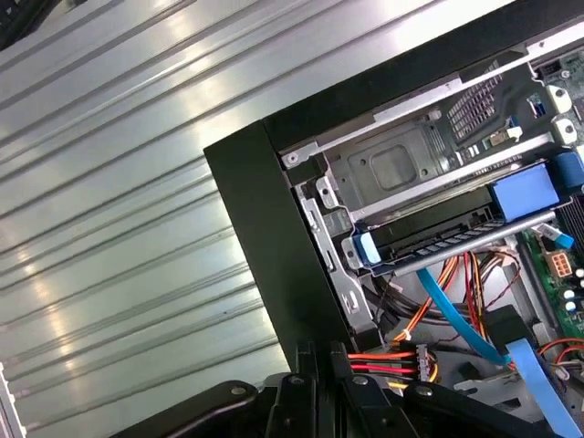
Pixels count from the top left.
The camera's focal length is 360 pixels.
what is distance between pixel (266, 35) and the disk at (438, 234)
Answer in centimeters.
27.9 cm.
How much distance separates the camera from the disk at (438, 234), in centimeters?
19.0 cm.
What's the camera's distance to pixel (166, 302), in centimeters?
38.4 cm.
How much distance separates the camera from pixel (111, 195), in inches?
15.5 in.
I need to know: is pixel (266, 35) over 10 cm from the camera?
Yes.
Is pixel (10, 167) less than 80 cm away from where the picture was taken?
Yes.
